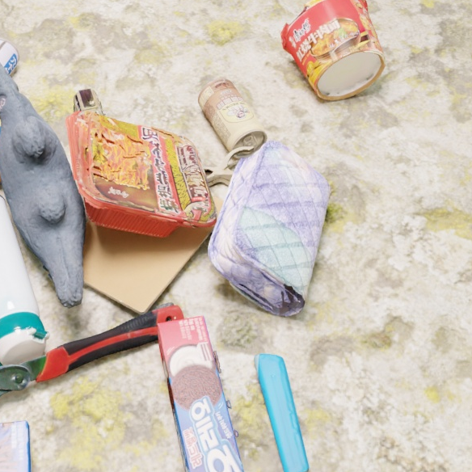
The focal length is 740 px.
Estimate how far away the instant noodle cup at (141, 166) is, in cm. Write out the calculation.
Edge pixels: (71, 164), (213, 199)
Actual size across the view ≈ 18.3 cm
Apparent size = √((213 - 71)² + (199 - 164)²) = 146 px
Depth = focal length · actual size / apparent size = 740 · 18.3 / 146 = 92.8 cm
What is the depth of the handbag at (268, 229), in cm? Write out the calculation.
Edge pixels: (291, 149), (251, 301)
Actual size across the view ≈ 19.4 cm
Apparent size = √((291 - 251)² + (301 - 149)²) = 157 px
Depth = focal length · actual size / apparent size = 740 · 19.4 / 157 = 91.4 cm
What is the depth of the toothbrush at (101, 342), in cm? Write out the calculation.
Edge pixels: (37, 374), (183, 317)
Actual size across the view ≈ 18.3 cm
Apparent size = √((183 - 37)² + (374 - 317)²) = 157 px
Depth = focal length · actual size / apparent size = 740 · 18.3 / 157 = 86.3 cm
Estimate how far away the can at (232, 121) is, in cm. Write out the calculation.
Edge pixels: (208, 83), (253, 151)
Actual size across the view ≈ 11.6 cm
Apparent size = √((253 - 208)² + (151 - 83)²) = 82 px
Depth = focal length · actual size / apparent size = 740 · 11.6 / 82 = 104.7 cm
